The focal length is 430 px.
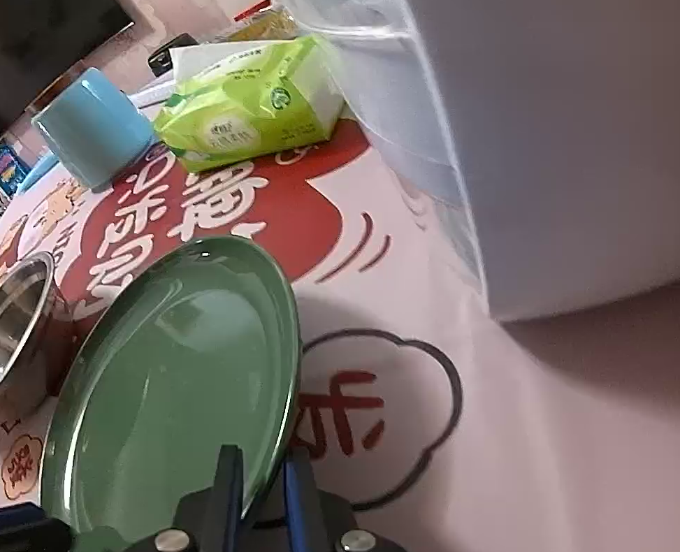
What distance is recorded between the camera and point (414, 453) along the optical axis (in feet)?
0.458

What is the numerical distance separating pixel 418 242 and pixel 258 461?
0.126 meters

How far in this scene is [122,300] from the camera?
0.212m

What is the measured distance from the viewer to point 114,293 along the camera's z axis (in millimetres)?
280

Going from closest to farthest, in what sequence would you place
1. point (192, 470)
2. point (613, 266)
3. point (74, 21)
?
point (613, 266)
point (192, 470)
point (74, 21)

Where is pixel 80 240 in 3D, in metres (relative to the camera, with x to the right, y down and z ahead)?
(-0.257, -0.044, 0.374)

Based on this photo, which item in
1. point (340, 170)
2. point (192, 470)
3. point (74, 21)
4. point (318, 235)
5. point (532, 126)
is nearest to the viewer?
point (532, 126)

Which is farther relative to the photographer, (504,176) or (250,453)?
(250,453)

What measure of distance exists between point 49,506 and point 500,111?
0.227 m

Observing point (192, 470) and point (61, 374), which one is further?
point (61, 374)

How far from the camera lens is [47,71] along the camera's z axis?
158.5cm

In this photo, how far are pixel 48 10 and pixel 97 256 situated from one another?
6.413ft

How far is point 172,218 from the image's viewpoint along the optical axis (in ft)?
1.025

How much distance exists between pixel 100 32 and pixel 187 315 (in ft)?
6.731

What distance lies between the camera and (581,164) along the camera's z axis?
0.084 m

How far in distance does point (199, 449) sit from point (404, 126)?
12.6 centimetres

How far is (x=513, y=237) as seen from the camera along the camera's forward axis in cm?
10.1

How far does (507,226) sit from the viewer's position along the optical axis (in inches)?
3.88

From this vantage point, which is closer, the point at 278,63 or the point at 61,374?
the point at 61,374

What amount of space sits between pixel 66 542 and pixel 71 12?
2.168 meters

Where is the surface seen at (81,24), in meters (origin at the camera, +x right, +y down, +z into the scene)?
(-1.100, -1.247, 1.479)

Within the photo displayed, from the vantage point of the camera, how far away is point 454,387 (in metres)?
0.150

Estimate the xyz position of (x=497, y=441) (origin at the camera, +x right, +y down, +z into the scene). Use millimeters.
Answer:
(56, 54, 132)
